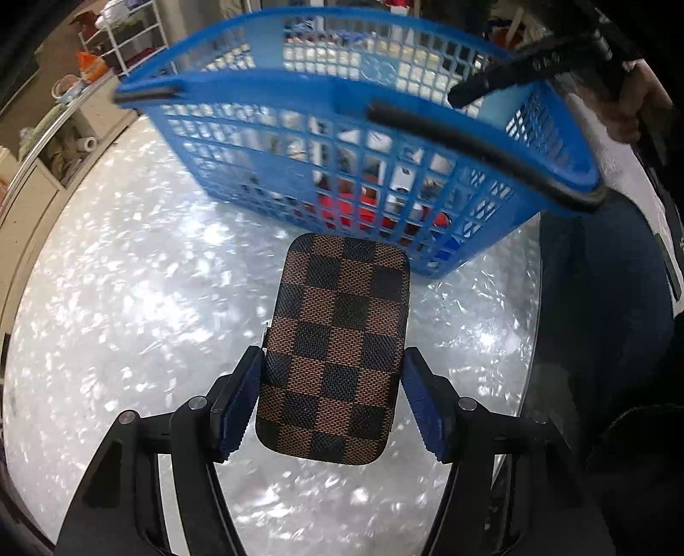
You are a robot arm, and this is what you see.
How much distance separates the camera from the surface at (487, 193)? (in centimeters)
about 9.4 centimeters
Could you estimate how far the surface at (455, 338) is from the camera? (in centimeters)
about 17.4 centimeters
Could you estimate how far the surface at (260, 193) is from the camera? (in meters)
about 0.178 meters
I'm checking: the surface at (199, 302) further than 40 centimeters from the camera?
no
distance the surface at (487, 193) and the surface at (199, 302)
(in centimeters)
about 19.6 centimeters
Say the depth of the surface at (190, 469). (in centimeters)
about 4.5 centimeters
